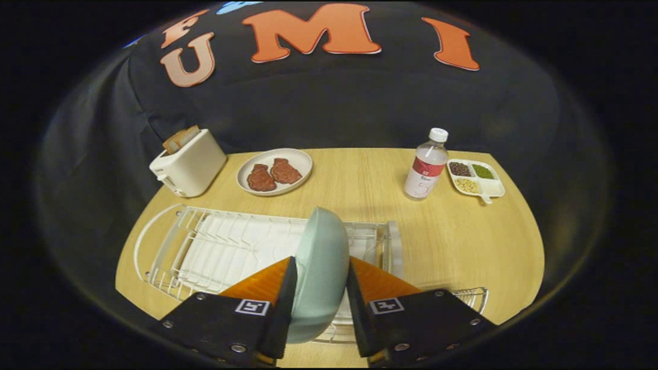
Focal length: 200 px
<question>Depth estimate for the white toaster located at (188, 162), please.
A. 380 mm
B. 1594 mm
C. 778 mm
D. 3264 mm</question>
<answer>A. 380 mm</answer>
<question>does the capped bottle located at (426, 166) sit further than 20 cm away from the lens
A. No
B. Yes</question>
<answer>B. Yes</answer>
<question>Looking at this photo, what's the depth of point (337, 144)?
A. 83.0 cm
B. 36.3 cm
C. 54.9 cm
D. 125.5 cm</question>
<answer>C. 54.9 cm</answer>
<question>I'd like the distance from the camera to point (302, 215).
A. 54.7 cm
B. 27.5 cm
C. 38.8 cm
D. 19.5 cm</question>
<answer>C. 38.8 cm</answer>
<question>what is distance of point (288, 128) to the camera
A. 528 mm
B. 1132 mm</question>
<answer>A. 528 mm</answer>
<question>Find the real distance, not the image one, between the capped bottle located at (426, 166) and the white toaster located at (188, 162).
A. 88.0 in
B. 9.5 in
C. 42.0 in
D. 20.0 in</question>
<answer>D. 20.0 in</answer>
